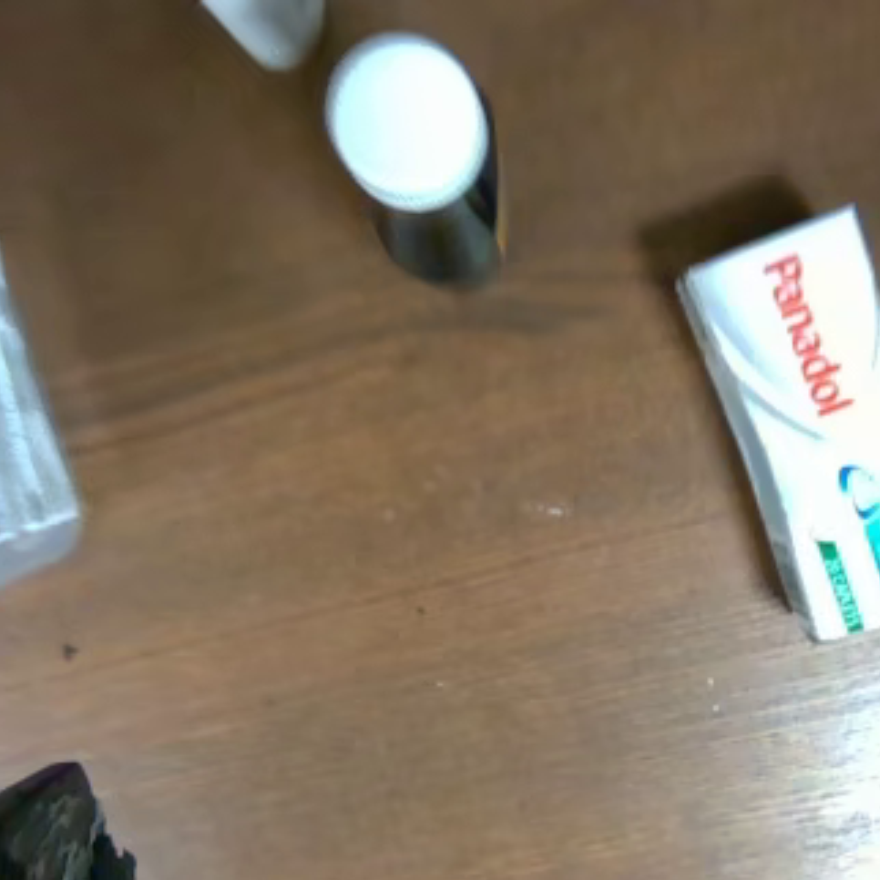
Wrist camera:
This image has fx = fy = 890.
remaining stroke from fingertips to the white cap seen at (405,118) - 11.5 centimetres.
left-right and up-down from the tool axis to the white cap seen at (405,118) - Left: 2.3 centimetres; up: 6.5 centimetres.
